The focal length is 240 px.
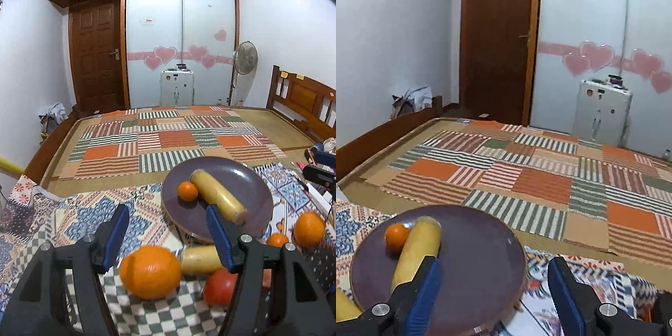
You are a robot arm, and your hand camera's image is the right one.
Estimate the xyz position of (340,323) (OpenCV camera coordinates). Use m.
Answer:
(-0.054, 0.049, 0.055)

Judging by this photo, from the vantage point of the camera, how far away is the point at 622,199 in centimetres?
76.1

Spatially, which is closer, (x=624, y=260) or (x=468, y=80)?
(x=624, y=260)

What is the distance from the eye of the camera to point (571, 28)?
1.703 meters

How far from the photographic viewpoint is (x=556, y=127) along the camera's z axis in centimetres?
210.1

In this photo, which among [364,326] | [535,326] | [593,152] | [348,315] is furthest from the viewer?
[593,152]

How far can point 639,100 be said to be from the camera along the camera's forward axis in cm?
175.7

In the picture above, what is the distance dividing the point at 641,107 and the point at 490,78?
1634 mm

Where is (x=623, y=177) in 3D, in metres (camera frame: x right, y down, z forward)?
(0.481, 0.027, 0.907)

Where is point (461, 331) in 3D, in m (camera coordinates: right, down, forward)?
(-0.035, 0.134, 0.169)

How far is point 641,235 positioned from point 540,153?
0.537 meters

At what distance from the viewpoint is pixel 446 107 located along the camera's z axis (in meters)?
2.816

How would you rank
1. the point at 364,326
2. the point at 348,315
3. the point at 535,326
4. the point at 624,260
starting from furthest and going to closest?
the point at 624,260 > the point at 535,326 > the point at 348,315 > the point at 364,326

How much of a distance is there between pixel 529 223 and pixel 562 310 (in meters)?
0.553

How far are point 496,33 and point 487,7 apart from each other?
0.335 m

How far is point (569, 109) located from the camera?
199.8cm

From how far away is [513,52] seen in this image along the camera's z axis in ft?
8.078

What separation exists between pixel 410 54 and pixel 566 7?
1.374m

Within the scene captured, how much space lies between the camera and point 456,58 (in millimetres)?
2646

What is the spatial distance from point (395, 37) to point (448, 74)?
3.459 feet

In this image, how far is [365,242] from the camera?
9.88 inches

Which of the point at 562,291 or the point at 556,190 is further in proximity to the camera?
the point at 556,190

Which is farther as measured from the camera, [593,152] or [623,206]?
[593,152]
